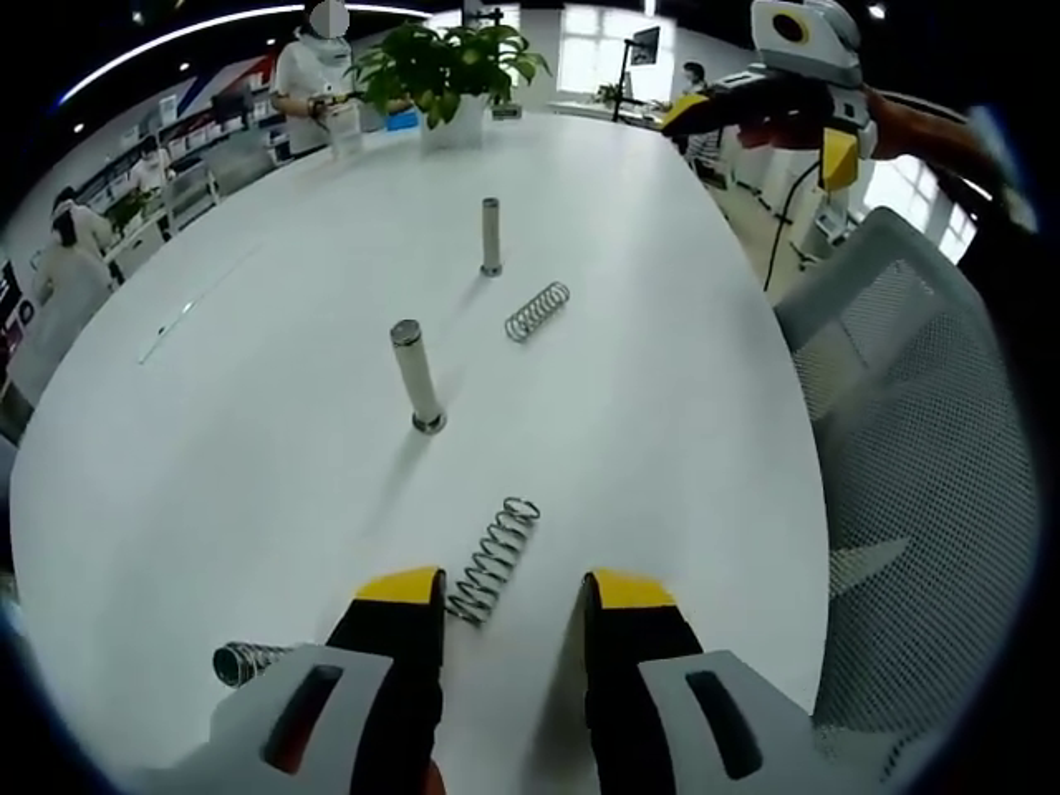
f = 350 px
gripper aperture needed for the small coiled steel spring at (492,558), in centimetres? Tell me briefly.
The width across the small coiled steel spring at (492,558) works out to 1.7 cm.

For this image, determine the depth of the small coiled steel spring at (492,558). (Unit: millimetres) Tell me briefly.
The small coiled steel spring at (492,558) has a depth from the camera of 128 mm.

